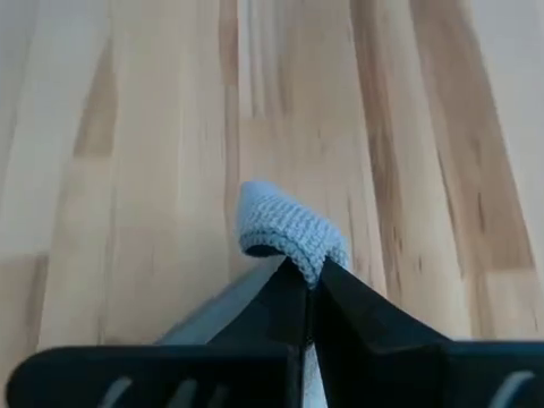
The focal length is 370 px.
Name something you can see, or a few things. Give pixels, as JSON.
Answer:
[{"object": "cloth", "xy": [286, 231]}]

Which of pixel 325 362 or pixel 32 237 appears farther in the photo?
pixel 32 237

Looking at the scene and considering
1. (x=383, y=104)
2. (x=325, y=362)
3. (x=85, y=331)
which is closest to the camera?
(x=325, y=362)

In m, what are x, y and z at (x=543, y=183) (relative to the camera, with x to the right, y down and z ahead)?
(0.169, -0.013, 0.228)

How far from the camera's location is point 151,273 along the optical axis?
0.236 m

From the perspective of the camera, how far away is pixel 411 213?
0.756ft

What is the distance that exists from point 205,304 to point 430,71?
21.8 cm

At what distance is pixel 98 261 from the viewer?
0.242m

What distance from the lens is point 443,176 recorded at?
0.235 m

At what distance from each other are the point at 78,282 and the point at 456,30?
0.316 meters

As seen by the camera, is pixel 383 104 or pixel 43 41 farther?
pixel 43 41

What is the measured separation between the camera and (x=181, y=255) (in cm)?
23.7

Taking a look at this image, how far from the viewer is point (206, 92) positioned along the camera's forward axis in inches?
10.69

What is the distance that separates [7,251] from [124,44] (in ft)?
0.582

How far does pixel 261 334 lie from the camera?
0.199ft

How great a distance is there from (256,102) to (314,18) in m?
0.083

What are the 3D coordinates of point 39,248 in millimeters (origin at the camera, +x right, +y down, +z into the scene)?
(-159, 31, 248)

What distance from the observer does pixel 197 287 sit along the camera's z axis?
23.0 centimetres
